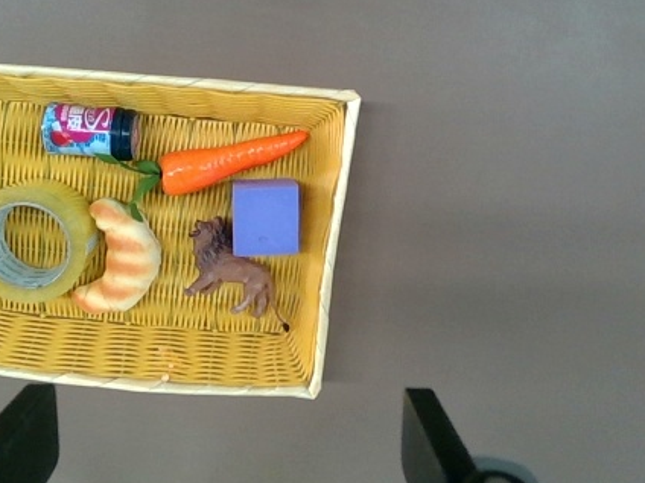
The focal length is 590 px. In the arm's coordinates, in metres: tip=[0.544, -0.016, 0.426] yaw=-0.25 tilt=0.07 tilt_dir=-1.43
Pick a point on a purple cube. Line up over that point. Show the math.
Purple cube: at (265, 204)
Where the gripper would land: (247, 173)
Gap right in the image ≈ 0.016 m
Gap up in the image ≈ -0.022 m
Image right, in the arm's axes = (cos(yaw), sin(yaw)) = (cos(-0.25), sin(-0.25)) = (0.969, -0.247)
Image up, in the arm's axes = (-sin(yaw), cos(yaw)) = (0.247, 0.969)
Move = gap right × image right + gap up × image up = 0.016 × (0.969, -0.247) + (-0.022) × (0.247, 0.969) = (0.010, -0.025) m
New position = tip + move = (0.544, -0.016) + (0.010, -0.025) = (0.554, -0.041) m
Distance to move = √(0.010² + (-0.025)²) = 0.027 m
Lined up already (within 0.02 m)? 0.027 ≥ 0.02, so no
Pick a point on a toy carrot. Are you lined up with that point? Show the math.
Toy carrot: at (184, 170)
Where the gripper would land: (247, 173)
Gap right in the image ≈ -0.058 m
Gap up in the image ≈ 0.007 m
Image right, in the arm's axes = (cos(yaw), sin(yaw)) = (cos(-0.25), sin(-0.25)) = (0.969, -0.247)
Image up, in the arm's axes = (-sin(yaw), cos(yaw)) = (0.247, 0.969)
Move = gap right × image right + gap up × image up = -0.058 × (0.969, -0.247) + 0.007 × (0.247, 0.969) = (-0.054, 0.021) m
New position = tip + move = (0.544, -0.016) + (-0.054, 0.021) = (0.490, 0.005) m
Distance to move = √((-0.054)² + 0.021²) = 0.058 m
Lined up (within 0.02 m)? 0.058 ≥ 0.02, so no
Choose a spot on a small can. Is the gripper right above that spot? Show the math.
Small can: at (73, 128)
Where the gripper would land: (247, 173)
Gap right in the image ≈ -0.152 m
Gap up in the image ≈ 0.049 m
Image right, in the arm's axes = (cos(yaw), sin(yaw)) = (cos(-0.25), sin(-0.25)) = (0.969, -0.247)
Image up, in the arm's axes = (-sin(yaw), cos(yaw)) = (0.247, 0.969)
Move = gap right × image right + gap up × image up = -0.152 × (0.969, -0.247) + 0.049 × (0.247, 0.969) = (-0.135, 0.085) m
New position = tip + move = (0.544, -0.016) + (-0.135, 0.085) = (0.409, 0.069) m
Distance to move = √((-0.135)² + 0.085²) = 0.160 m
Lined up (within 0.02 m)? 0.160 ≥ 0.02, so no
